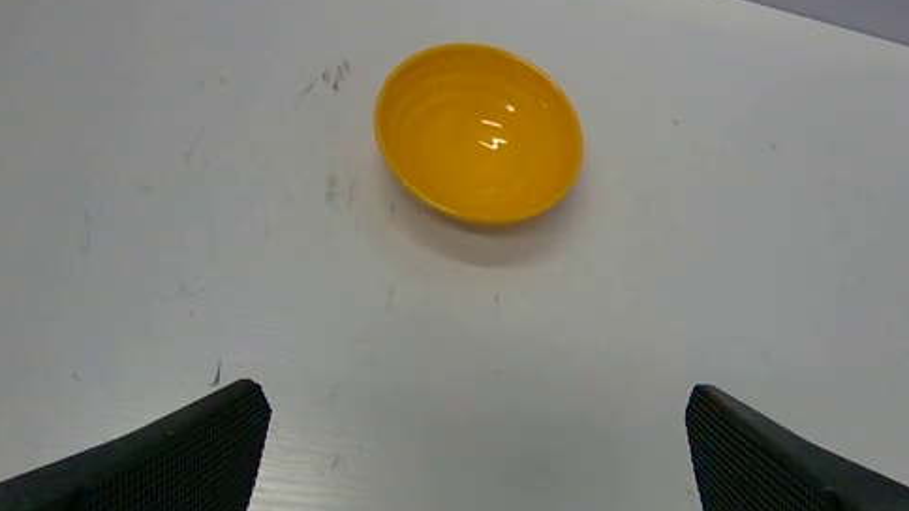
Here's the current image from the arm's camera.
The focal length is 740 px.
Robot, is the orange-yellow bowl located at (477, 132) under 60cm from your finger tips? yes
